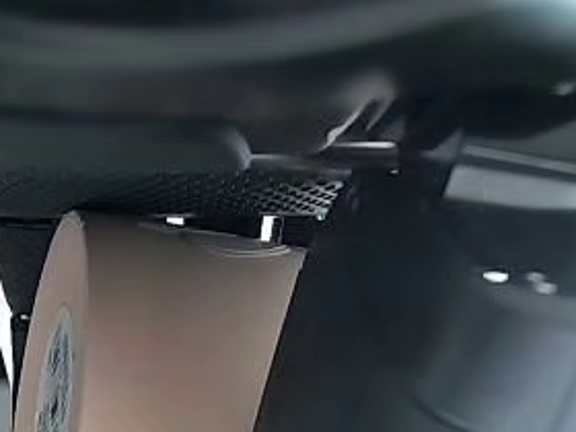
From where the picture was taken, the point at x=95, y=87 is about 0.054 m away.
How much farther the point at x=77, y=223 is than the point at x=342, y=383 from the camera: 0.032 m.
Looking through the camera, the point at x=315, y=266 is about 0.073 m away.
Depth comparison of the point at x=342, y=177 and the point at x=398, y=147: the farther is the point at x=342, y=177.
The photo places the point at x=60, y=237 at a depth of 0.104 m.
